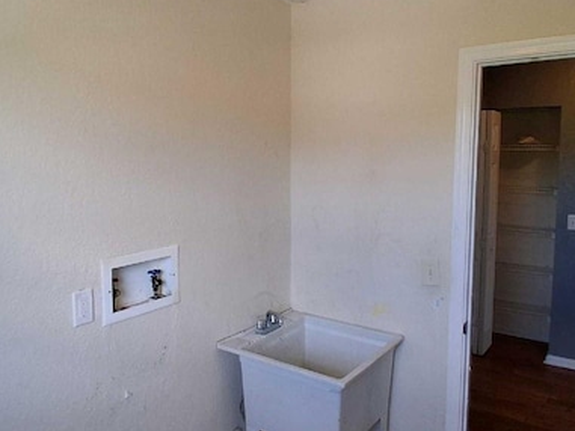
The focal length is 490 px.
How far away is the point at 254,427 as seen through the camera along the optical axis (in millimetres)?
2107

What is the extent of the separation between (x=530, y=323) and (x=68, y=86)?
4270 mm

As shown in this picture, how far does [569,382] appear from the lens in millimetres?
3649

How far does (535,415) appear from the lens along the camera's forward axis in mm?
3184

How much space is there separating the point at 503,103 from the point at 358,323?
8.36ft

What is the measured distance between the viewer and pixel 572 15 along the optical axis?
6.05 ft

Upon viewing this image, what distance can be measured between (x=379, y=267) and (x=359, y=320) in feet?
0.95

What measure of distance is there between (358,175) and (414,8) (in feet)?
2.48

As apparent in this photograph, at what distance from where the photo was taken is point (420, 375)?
2.26m

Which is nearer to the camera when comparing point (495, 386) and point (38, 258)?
point (38, 258)

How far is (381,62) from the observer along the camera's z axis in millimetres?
2225

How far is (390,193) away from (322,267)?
52 cm

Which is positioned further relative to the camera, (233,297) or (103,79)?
(233,297)

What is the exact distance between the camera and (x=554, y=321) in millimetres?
3886

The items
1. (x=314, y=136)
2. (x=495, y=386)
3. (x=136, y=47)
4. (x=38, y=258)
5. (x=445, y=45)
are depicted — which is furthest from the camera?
(x=495, y=386)

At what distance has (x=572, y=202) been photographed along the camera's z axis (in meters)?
3.72

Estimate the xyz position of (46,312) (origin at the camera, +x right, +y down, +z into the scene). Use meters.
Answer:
(-0.73, 0.30, 1.43)

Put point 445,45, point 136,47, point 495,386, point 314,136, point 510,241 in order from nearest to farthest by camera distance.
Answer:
point 136,47
point 445,45
point 314,136
point 495,386
point 510,241

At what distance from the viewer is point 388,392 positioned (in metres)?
2.29

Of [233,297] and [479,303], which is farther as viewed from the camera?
[479,303]

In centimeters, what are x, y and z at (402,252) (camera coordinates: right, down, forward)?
(52, 17, 226)

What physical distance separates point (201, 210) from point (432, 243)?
3.33 feet

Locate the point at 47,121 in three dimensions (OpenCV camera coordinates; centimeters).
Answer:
(-71, -28, 140)
